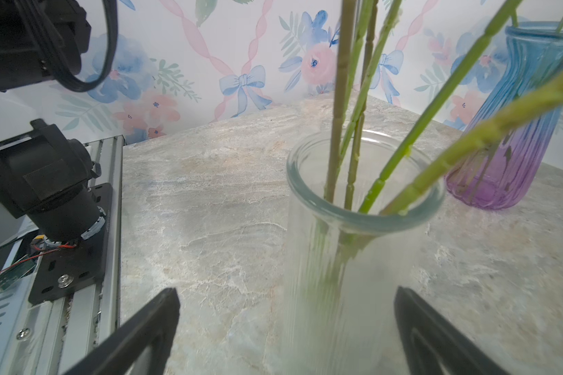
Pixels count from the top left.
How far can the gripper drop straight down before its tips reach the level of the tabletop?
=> 6.4 inches
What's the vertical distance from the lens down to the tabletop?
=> 10.2 inches
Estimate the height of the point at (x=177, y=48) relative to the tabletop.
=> 6.6 inches
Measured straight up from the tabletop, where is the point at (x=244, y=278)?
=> 0.0 inches
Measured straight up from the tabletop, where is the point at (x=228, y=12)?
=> 9.0 inches
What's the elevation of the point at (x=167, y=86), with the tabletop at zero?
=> 3.6 inches
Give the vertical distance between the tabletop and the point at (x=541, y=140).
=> 4.3 inches
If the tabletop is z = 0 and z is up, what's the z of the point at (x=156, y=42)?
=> 7.2 inches
